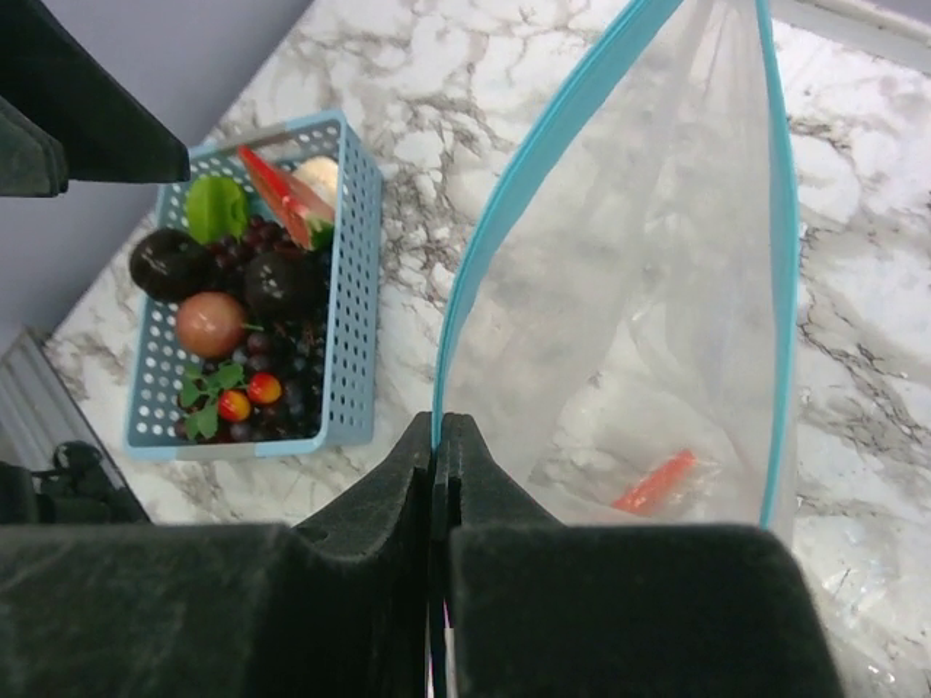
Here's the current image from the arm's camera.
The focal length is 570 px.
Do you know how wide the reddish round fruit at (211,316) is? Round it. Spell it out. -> six centimetres
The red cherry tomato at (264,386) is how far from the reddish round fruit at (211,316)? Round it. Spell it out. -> nine centimetres
